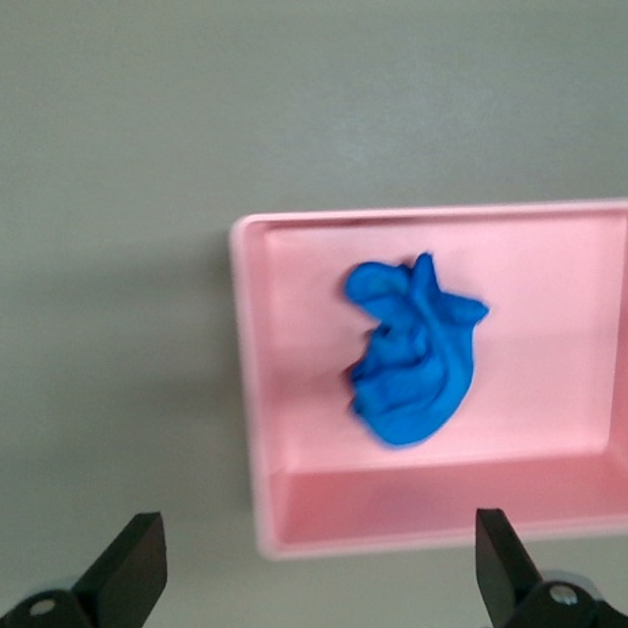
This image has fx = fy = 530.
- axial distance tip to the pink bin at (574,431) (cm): 30.7
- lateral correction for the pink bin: right
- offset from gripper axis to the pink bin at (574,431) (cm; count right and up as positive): [21.4, -7.1]
